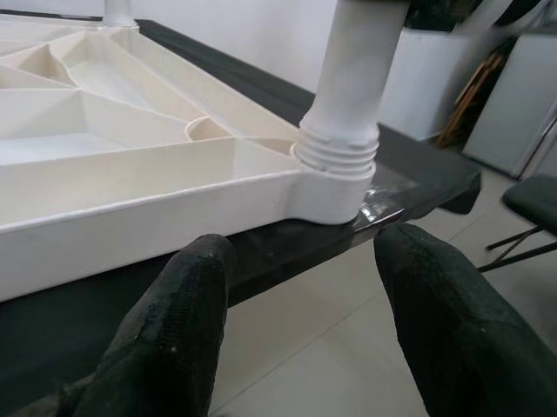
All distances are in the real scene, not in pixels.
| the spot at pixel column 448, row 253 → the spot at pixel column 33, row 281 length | 174 mm |
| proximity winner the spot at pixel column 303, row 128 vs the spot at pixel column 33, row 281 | the spot at pixel column 33, row 281 |
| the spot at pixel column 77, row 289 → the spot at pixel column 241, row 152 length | 134 mm |
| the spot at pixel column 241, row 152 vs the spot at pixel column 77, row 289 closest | the spot at pixel column 77, row 289 |
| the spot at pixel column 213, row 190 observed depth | 192 mm |
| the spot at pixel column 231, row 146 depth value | 250 mm |
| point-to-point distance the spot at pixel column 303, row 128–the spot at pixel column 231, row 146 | 53 mm |
